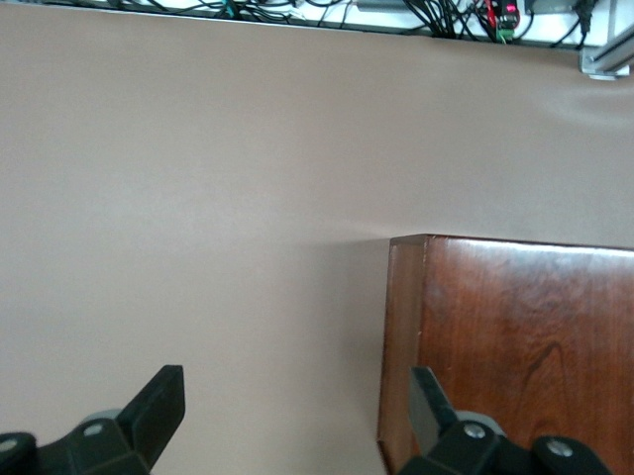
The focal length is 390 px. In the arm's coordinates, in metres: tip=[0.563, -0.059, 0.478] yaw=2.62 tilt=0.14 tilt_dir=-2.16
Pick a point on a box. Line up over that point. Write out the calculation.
Box: at (525, 346)
Spot straight below the gripper: (312, 295)
Error right in the picture: about 0.245 m
Error up in the picture: about -0.047 m
Picture right, in the arm's axes = (cos(yaw), sin(yaw)) = (cos(2.62), sin(2.62)) = (-0.867, 0.498)
Picture up, in the arm's axes = (-sin(yaw), cos(yaw)) = (-0.498, -0.867)
Move = error right * picture right + error up * picture up = 0.245 * (-0.867, 0.498) + (-0.047) * (-0.498, -0.867) = (-0.189, 0.163) m
Goal = tip + move = (0.563, -0.059) + (-0.189, 0.163) = (0.374, 0.104) m
Distance to move = sqrt((-0.189)^2 + 0.163^2) = 0.250 m
Lined up before the move (within 0.02 m)? 0.250 >= 0.02, so no
